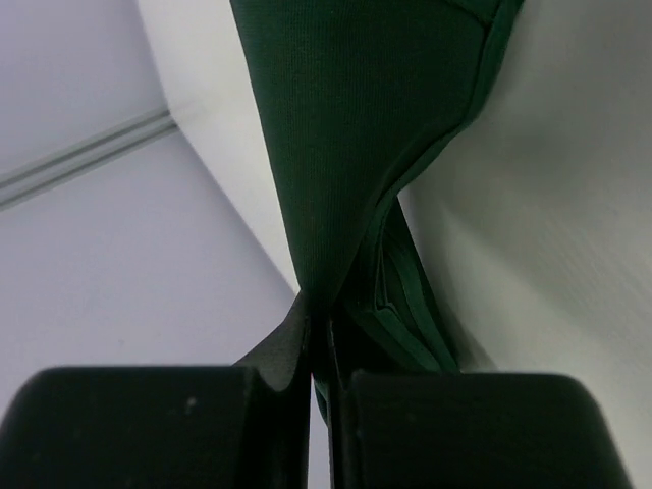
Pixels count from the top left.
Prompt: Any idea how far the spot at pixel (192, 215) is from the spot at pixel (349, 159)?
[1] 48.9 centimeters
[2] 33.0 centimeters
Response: 1

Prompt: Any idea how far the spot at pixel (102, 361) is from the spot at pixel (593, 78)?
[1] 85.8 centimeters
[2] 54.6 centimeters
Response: 2

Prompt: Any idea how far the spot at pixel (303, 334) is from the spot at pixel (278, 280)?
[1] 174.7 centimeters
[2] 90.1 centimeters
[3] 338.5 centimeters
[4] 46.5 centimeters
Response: 4

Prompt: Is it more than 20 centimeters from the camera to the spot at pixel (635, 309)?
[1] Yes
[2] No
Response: 2

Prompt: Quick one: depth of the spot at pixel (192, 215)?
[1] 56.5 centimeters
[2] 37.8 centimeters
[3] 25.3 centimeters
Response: 1

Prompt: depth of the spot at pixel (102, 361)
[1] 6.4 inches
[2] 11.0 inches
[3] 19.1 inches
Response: 3

